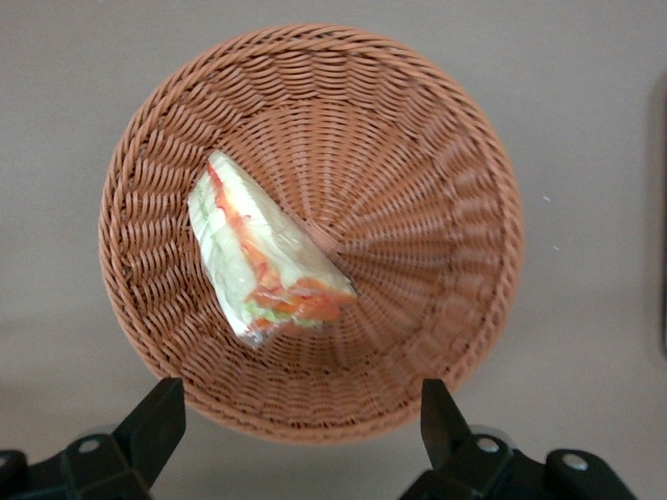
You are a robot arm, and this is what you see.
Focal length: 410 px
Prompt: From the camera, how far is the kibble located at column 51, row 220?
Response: No kibble in view, so I can't say.

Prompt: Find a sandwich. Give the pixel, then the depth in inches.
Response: column 267, row 254, 8.9 in

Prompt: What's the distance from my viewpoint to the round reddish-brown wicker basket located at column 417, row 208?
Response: Roughly 12.3 in.

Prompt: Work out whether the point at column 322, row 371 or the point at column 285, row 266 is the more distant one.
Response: The point at column 322, row 371.

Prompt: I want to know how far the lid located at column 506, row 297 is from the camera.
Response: I can't tell, because I don't see any lid.

